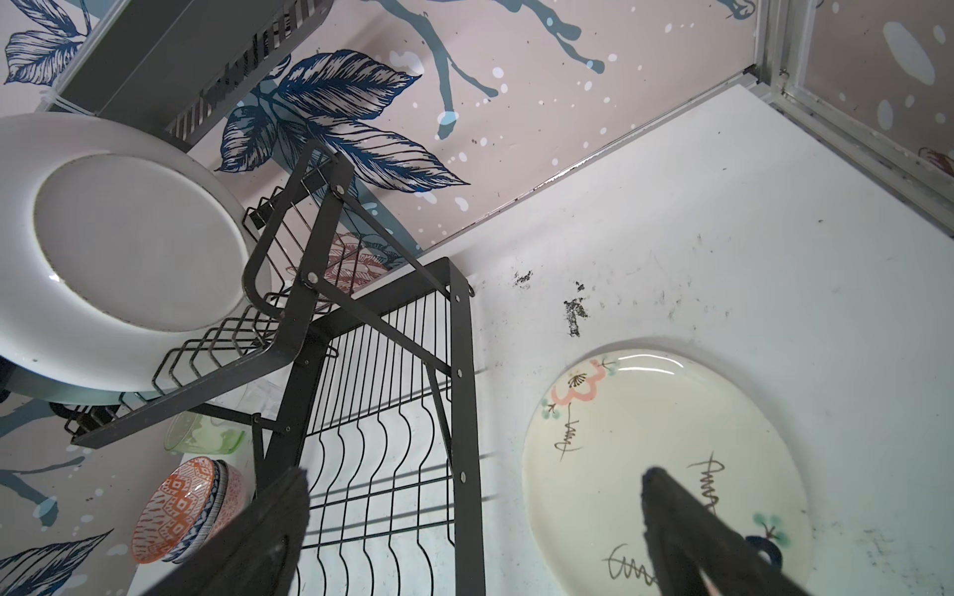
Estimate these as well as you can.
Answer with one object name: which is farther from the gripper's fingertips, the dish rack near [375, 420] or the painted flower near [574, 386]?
dish rack
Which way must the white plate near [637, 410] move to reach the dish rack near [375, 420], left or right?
left
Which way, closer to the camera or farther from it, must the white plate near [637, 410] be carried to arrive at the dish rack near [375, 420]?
farther
